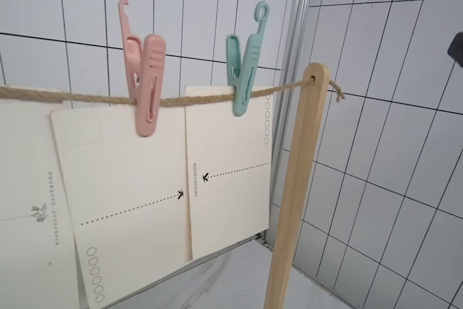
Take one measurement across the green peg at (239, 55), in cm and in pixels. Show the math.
Real size ≈ 2.8 cm
Edges: (226, 53), (259, 60)
Size in the image = √((259 - 226)² + (60 - 53)²) = 34 px
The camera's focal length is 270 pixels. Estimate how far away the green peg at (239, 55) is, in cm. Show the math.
Distance = focal length · real size / size in the image = 270 · 2.8 / 34 = 22.2 cm
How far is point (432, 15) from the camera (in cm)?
46.9
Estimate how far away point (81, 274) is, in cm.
20.0
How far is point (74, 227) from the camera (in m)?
0.179
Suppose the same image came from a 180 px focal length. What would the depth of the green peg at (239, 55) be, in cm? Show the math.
Distance = focal length · real size / size in the image = 180 · 2.8 / 34 = 14.8 cm
